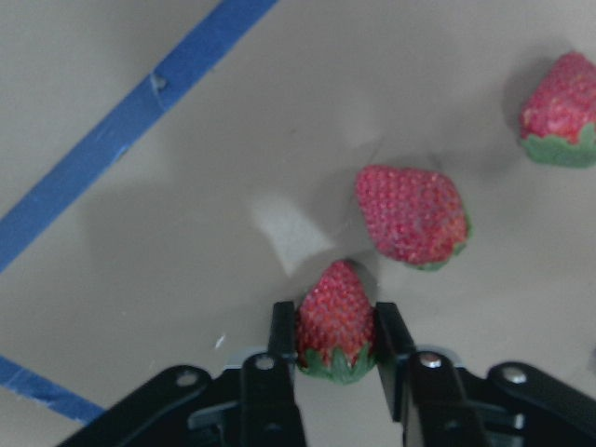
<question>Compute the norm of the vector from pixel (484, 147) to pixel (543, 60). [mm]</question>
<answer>About 34 millimetres.</answer>
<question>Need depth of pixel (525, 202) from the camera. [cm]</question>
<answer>About 17 centimetres.</answer>
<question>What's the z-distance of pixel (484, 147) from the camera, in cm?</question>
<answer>About 15 centimetres.</answer>
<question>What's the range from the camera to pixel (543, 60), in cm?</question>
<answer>About 15 centimetres.</answer>
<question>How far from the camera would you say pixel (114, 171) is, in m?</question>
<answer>About 0.12 metres.</answer>
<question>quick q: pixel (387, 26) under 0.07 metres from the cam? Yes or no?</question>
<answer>No.</answer>
